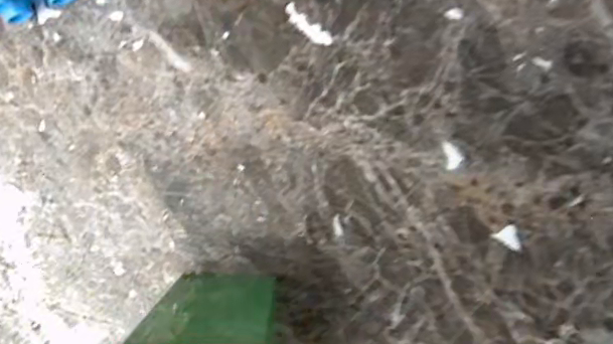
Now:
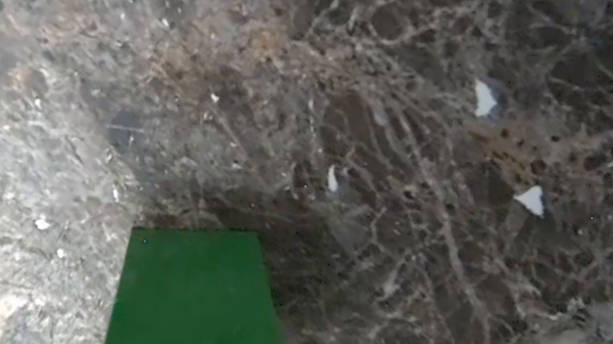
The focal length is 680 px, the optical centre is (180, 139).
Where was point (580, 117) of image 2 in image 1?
[536, 165]
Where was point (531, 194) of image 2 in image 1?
[507, 232]
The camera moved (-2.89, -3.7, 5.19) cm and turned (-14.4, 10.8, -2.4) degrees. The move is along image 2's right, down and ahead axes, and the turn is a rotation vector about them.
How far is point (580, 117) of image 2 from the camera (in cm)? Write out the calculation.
In image 1: (536, 165)
Lens distortion: small
Without the rotation = (536, 165) rotated by (14.4, -10.8, 2.4) degrees = (392, 8)
Shift in x = 392 - 580 = -188 px
Pixels from centre = 392 - 180 = 212 px
Depth = (focal length * move right - pixels from centre * move ahead) / shift = (680 * (-2.89) - 212 * 5.19) / (-188) = (-1965.2 - 1100.28) / (-188) = -3065.48 / (-188) = 16.3 cm
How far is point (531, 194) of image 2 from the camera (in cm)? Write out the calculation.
In image 1: (507, 232)
Lens distortion: small, but non-square pixels can throw off triangulation
Estimated depth: about 16.9 cm
